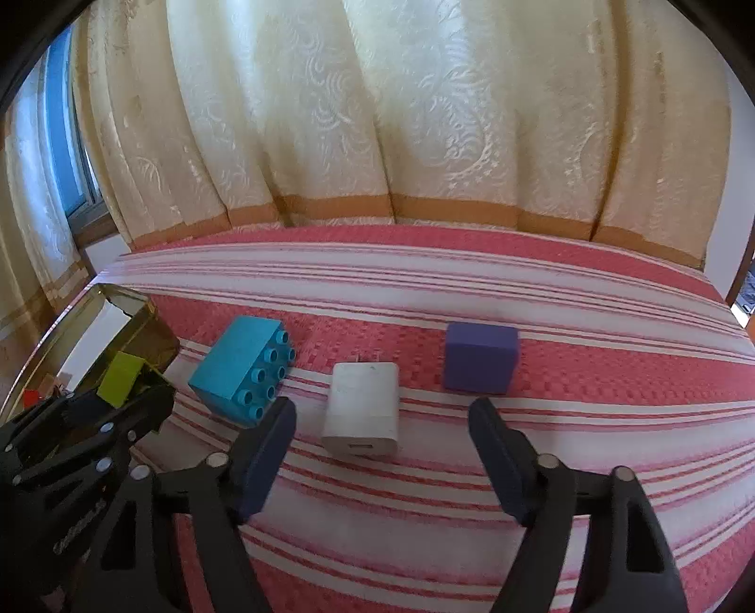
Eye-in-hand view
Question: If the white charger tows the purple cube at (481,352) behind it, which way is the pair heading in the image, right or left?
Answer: left

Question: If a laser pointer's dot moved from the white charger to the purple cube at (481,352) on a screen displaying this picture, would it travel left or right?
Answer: right

